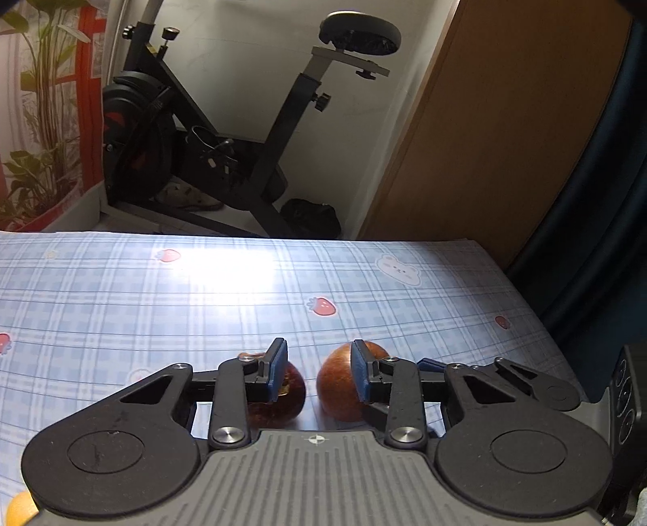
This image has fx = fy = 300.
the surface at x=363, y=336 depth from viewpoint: 28.6 cm
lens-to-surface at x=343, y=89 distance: 88.7 cm
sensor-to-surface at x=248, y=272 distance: 30.6 cm
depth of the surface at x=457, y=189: 47.8 cm
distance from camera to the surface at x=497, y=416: 6.1 cm
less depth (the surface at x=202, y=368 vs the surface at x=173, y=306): The surface at x=202, y=368
